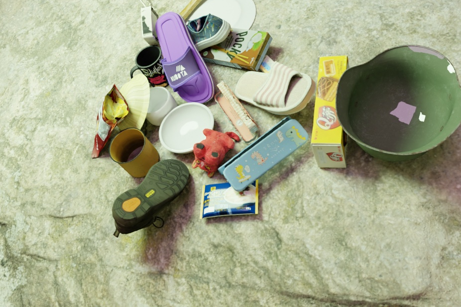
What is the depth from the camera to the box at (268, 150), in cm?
104.5
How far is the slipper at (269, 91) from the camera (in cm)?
108.2
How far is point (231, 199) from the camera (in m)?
1.019
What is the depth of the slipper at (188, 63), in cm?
120.9
